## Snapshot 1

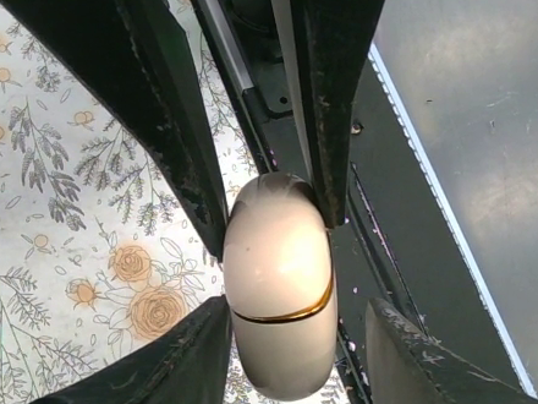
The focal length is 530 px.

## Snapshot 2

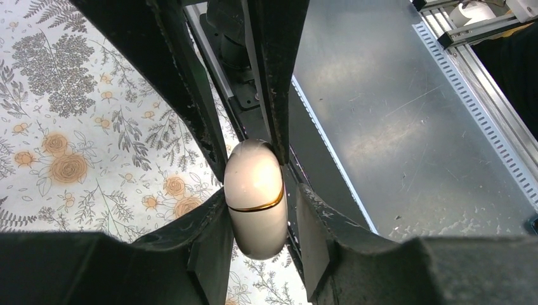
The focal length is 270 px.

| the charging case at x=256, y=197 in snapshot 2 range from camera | 0.099 meters |
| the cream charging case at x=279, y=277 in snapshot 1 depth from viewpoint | 0.104 meters |
